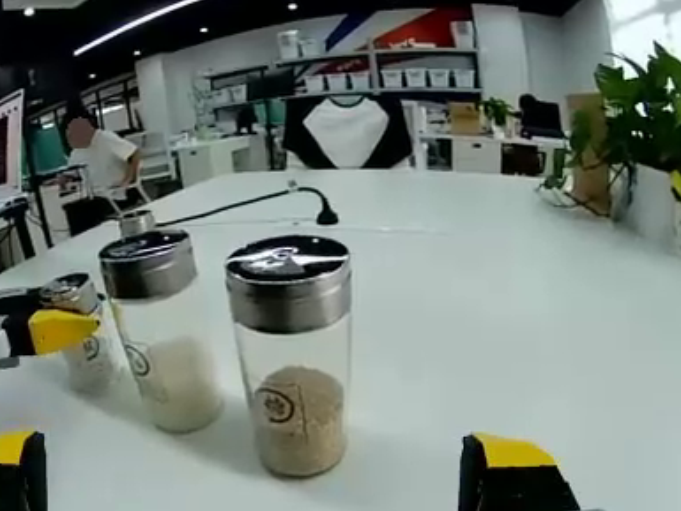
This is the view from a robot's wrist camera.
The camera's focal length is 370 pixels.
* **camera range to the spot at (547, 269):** 42.4cm
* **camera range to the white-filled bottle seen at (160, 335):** 17.8cm
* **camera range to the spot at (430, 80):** 442.5cm
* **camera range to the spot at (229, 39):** 505.8cm
